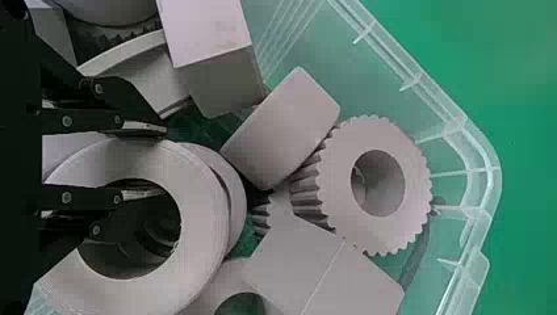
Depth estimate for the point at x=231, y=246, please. approx. 0.213 m
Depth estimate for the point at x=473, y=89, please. approx. 0.427 m
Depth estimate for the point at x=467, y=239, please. approx. 0.187 m
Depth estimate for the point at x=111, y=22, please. approx. 0.203 m
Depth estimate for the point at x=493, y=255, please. approx. 0.383 m
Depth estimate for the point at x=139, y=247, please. approx. 0.194 m
